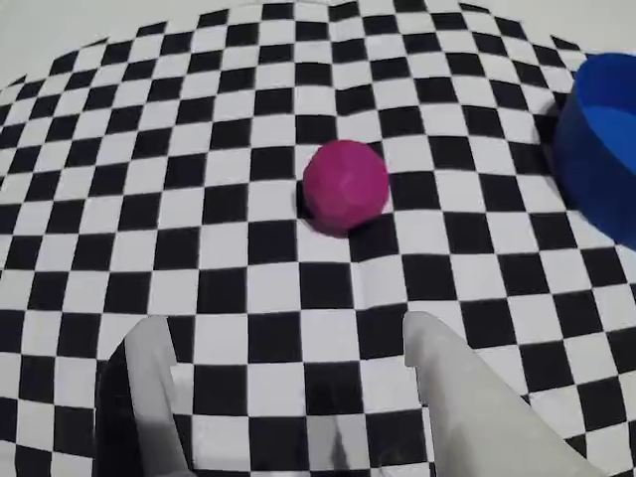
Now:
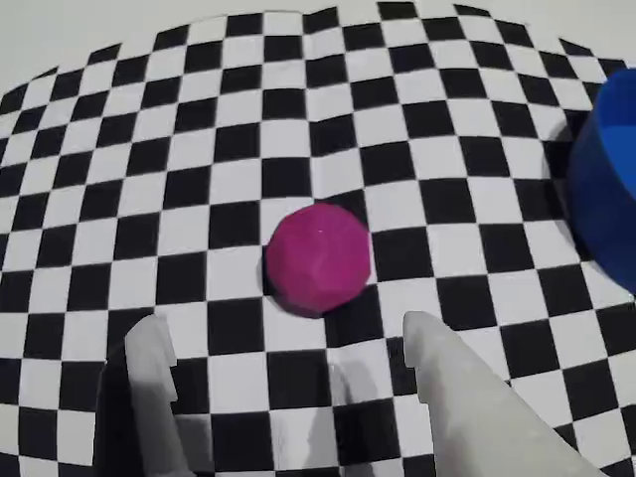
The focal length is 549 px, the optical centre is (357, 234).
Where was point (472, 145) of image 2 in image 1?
[473, 112]
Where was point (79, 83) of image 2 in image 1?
[128, 52]
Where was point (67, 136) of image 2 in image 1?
[118, 93]
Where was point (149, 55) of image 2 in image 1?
[193, 31]
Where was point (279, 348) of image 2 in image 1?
[310, 259]
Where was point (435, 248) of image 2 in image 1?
[442, 188]
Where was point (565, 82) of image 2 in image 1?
[555, 70]
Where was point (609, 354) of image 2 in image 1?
[593, 285]
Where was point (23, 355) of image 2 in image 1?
[69, 270]
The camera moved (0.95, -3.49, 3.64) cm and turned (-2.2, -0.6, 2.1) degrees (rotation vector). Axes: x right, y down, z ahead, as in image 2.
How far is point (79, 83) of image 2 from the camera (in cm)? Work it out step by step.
Same point in image 1: (128, 52)
Lens distortion: too large to triangulate
Estimated depth ≈ 24.6 cm
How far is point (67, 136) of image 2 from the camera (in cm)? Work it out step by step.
Same point in image 1: (118, 93)
Lens distortion: too large to triangulate
Estimated depth ≈ 22.7 cm
